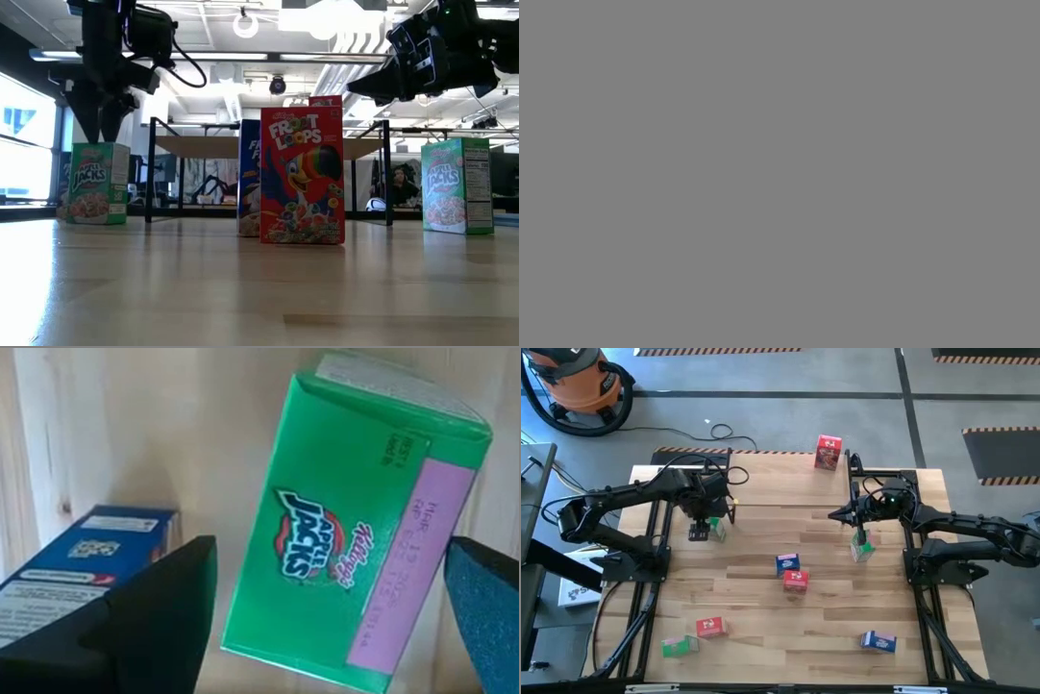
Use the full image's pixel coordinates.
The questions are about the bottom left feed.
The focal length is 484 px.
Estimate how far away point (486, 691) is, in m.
0.089
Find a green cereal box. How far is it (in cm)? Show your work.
Position in the image: (354, 524)
Endpoints: (262, 494), (440, 547)
Size in pixels = √((440 − 262)² + (547 − 494)²) = 186 px
Actual size ≈ 4.2 cm
Depth = focal length × actual size / size in pixels = 484 × 4.2 / 186 = 10.9 cm
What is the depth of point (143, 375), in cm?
22.3
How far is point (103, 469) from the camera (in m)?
0.240
